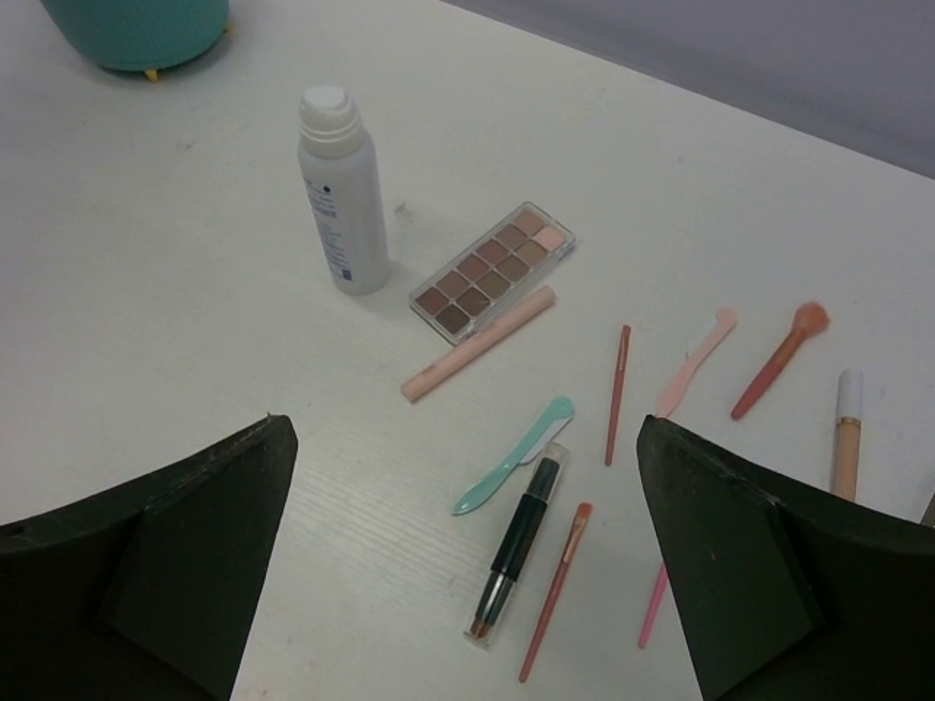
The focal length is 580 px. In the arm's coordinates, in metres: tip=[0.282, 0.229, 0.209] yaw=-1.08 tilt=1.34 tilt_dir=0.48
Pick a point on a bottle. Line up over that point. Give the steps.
Bottle: at (344, 205)
Spot straight below the gripper: (451, 554)
Offset right in the picture ≈ -0.065 m
Offset up in the picture ≈ 0.176 m
Picture right, in the arm's axes = (cos(yaw), sin(yaw)) = (cos(-1.08), sin(-1.08)) = (0.471, -0.882)
Picture up, in the arm's axes = (-sin(yaw), cos(yaw)) = (0.882, 0.471)
Move = offset right × picture right + offset up × picture up = -0.065 × (0.471, -0.882) + 0.176 × (0.882, 0.471) = (0.125, 0.140) m
Target = tip + move = (0.282, 0.229) + (0.125, 0.140) = (0.407, 0.369) m
Length of the move = √(0.125² + 0.140²) = 0.188 m
Lined up to begin with (within 0.02 m)? 0.188 ≥ 0.02, so no
